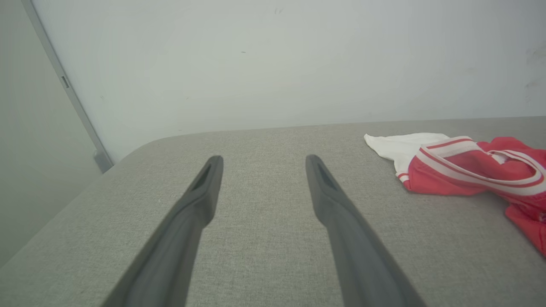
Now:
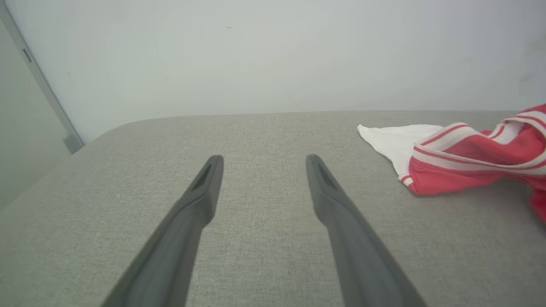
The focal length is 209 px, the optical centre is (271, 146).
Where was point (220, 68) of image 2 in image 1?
[237, 88]
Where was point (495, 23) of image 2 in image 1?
[493, 35]
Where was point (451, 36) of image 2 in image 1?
[451, 50]
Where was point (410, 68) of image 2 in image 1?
[414, 81]
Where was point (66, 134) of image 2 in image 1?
[96, 152]
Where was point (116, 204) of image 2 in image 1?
[158, 208]
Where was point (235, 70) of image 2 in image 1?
[251, 89]
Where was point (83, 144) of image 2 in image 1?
[112, 162]
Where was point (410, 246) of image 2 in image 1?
[415, 236]
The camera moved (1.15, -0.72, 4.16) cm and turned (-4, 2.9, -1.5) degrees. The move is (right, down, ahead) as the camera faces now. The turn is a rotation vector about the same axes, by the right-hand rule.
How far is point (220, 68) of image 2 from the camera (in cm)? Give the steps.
Same point in image 1: (237, 88)
Lens distortion: small
With the camera's turn undone = (237, 88) rotated by (4, -2.9, 1.5) degrees = (227, 70)
Disparity in x = 227 − 220 = 7 px, too small to triangulate
Estimated depth ≈ 59.3 cm
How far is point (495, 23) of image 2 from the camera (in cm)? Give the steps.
Same point in image 1: (493, 35)
Lens distortion: too large to triangulate
Estimated depth ≈ 49.2 cm
